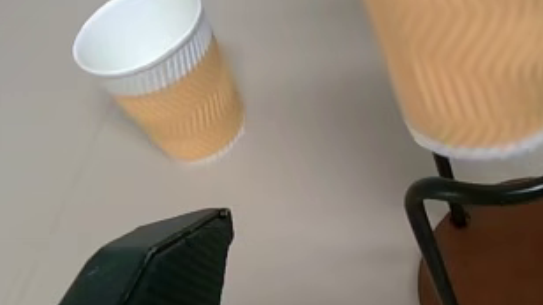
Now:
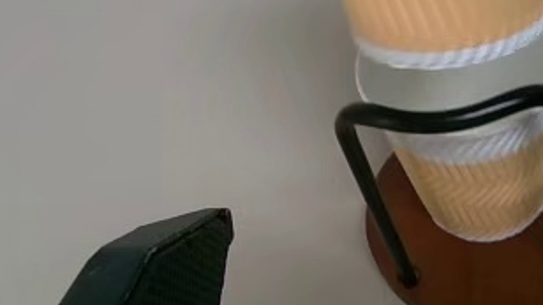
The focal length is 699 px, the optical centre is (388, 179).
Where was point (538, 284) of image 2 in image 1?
out of view
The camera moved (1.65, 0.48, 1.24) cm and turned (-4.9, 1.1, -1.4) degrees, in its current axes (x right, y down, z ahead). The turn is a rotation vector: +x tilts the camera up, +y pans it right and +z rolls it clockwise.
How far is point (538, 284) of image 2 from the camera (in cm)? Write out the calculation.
Same point in image 1: out of view, so can't triangulate
Depth ≈ 27.4 cm
